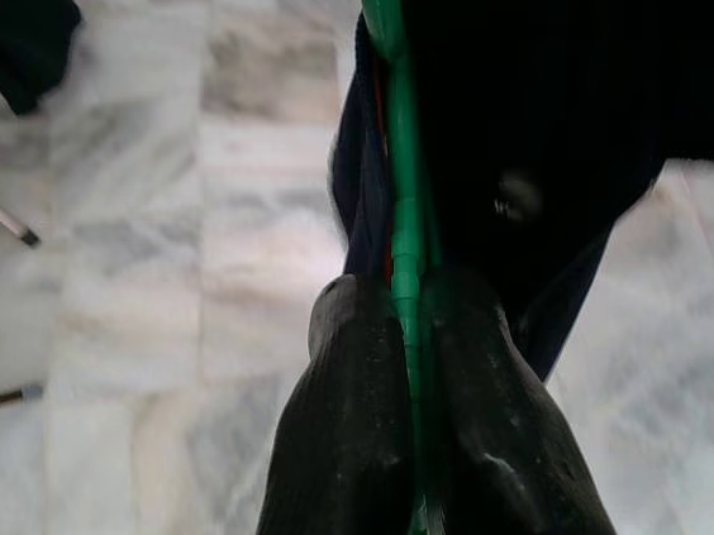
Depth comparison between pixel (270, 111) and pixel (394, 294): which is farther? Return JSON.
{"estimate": "pixel (270, 111)"}

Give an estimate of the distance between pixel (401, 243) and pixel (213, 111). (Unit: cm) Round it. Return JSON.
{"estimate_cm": 110}

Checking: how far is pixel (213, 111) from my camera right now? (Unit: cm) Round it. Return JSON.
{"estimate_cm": 110}

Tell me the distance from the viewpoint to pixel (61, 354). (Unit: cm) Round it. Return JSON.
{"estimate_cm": 91}

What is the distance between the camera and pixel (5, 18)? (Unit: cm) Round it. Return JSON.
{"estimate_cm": 88}

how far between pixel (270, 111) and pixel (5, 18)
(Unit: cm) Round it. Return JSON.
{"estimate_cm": 47}

